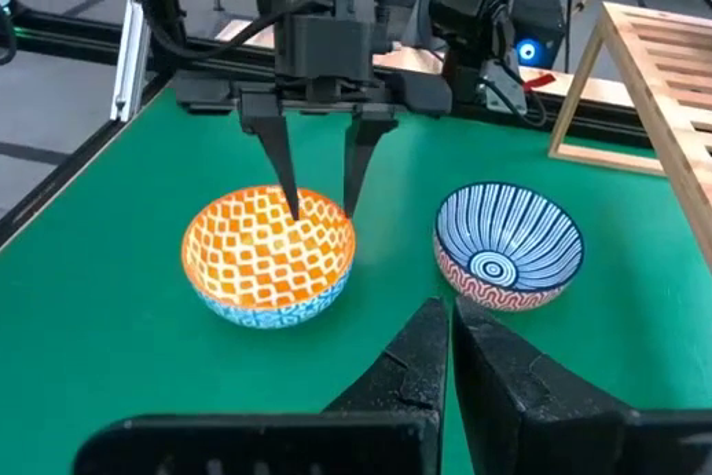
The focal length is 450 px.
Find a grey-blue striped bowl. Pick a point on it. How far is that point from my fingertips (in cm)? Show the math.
Where the fingertips would meet: pixel (457, 324), depth ≈ 10.9 cm
Grey-blue striped bowl: pixel (509, 248), depth ≈ 40.1 cm
Ahead = object depth − fingertip depth = 40.1 − 10.9 = 29.2 cm
Right of the fingertips ≈ 7.5 cm
Down from the fingertips ≈ -1.8 cm
Total distance = √(ahead² + right² + down²) = √(29.2² + 7.5² + (-1.8)²) = 30.2 cm
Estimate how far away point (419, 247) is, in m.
0.407
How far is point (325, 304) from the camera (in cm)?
30.6
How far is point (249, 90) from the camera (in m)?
0.288
